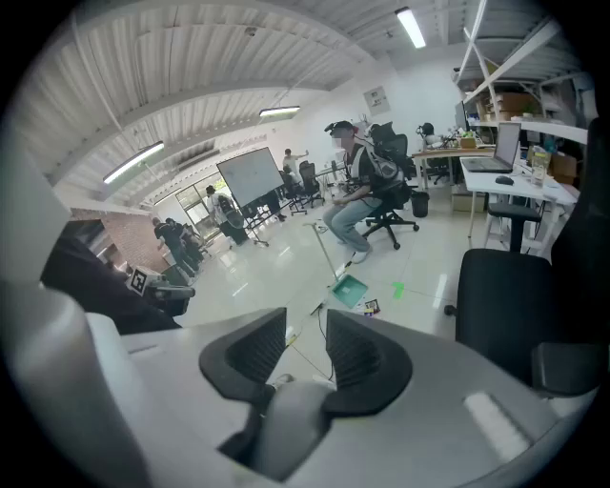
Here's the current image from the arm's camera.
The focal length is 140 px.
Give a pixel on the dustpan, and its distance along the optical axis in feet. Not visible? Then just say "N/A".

[350, 292], 3.8ft

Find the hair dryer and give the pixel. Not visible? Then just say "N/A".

N/A

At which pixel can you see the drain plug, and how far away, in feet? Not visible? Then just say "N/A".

N/A

